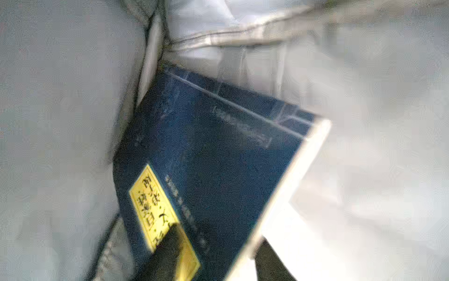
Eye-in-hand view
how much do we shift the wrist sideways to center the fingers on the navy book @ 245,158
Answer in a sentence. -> The sideways correction needed to align the end effector with the navy book @ 245,158 is 0.014 m to the right.
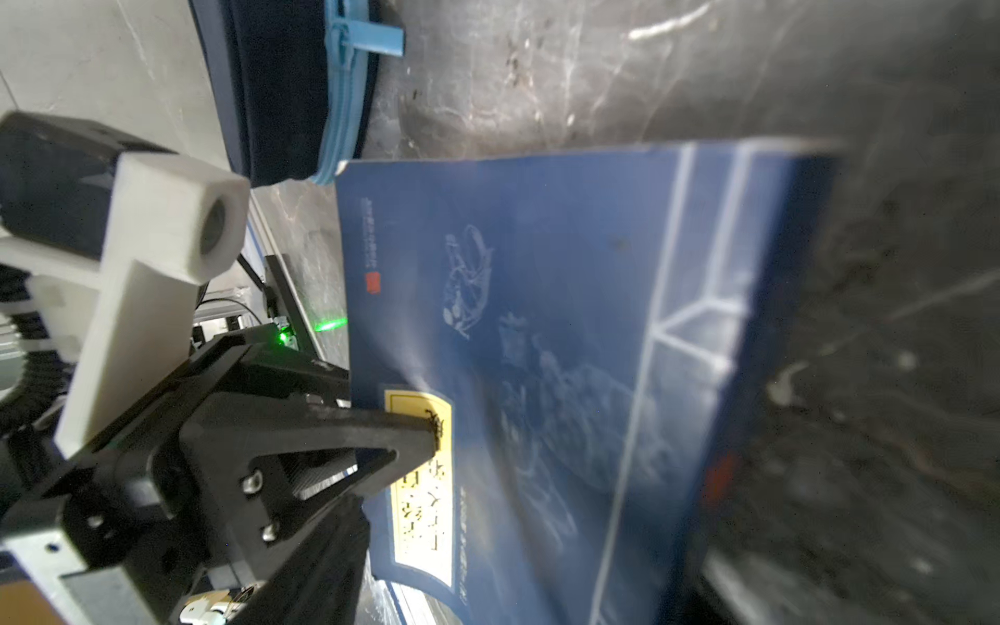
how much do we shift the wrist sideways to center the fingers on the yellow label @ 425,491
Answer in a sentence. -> The sideways correction needed to align the end effector with the yellow label @ 425,491 is 0.027 m to the left.
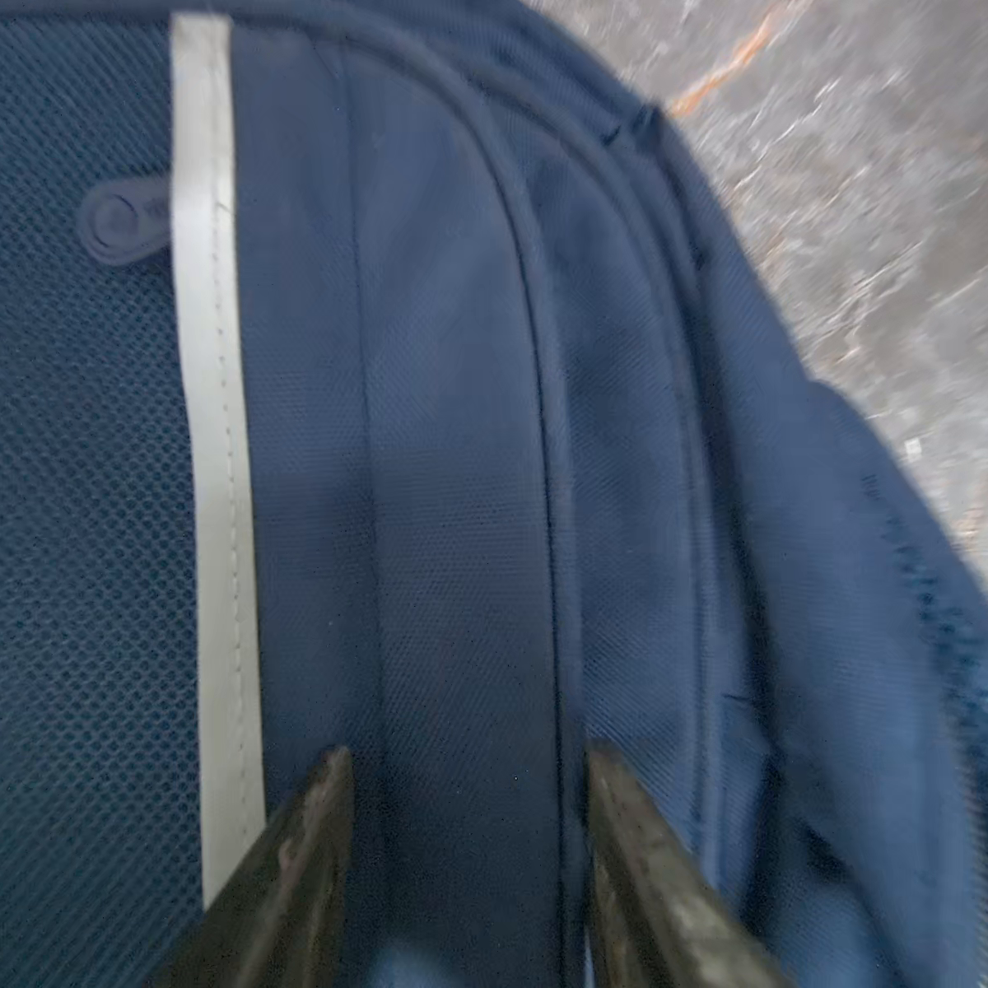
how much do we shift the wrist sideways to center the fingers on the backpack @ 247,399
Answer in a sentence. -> The sideways correction needed to align the end effector with the backpack @ 247,399 is 0.034 m to the left.
